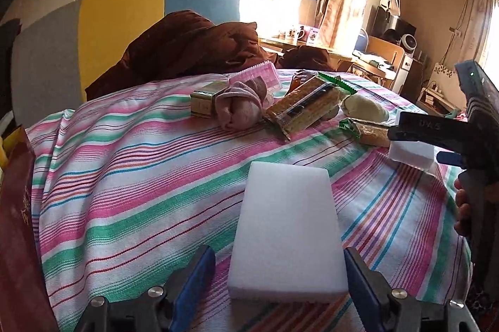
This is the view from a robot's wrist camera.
The straight-line distance between the large white sponge block @ (x=288, y=256) and the striped cloth @ (x=137, y=182) is 13.1 cm.
Side to side, the width of the large white sponge block @ (x=288, y=256) is about 5.8 cm.
Measured from the camera, the striped cloth @ (x=137, y=182) is 14.7 cm away.
